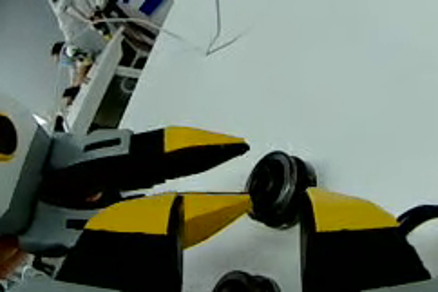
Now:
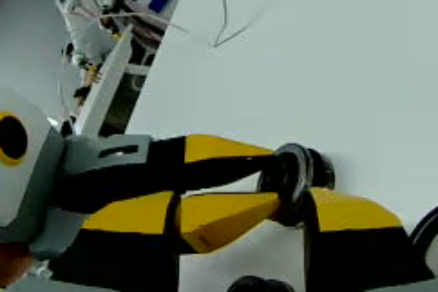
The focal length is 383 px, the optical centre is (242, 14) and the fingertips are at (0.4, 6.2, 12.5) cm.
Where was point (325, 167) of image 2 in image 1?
[308, 173]
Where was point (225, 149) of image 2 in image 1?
[199, 138]
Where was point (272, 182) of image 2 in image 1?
[258, 186]
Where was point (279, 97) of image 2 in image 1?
[267, 105]
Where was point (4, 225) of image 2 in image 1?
out of view
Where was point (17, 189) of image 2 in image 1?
[8, 184]
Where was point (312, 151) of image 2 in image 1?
[296, 159]
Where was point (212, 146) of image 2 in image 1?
[188, 136]
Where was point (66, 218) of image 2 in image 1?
[54, 211]
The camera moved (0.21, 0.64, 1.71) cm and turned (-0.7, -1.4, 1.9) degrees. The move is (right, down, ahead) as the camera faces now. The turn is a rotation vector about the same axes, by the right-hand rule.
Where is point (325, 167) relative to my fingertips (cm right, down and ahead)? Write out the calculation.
In image 1: (308, 173)
Lens distortion: too large to triangulate
Depth by eye: about 17.6 cm
Right of the camera: about 4.1 cm
Down from the camera: about 7.6 cm
From the fingertips = (right, down, depth) - fingertips = (4.1, 7.6, 17.6) - (0.4, 6.2, 12.5) = (3.7, 1.4, 5.1) cm
If I closed now, would that point be between the fingertips? no
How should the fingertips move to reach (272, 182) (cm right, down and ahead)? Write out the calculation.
In image 1: (258, 186)
Lens distortion: too large to triangulate
Depth by eye: about 18.2 cm
Right of the camera: about 1.5 cm
Down from the camera: about 8.6 cm
From the fingertips = (right, down, depth) - fingertips = (1.5, 8.6, 18.2) - (0.4, 6.2, 12.5) = (1.1, 2.4, 5.7) cm
If I closed now, would that point be between the fingertips? no
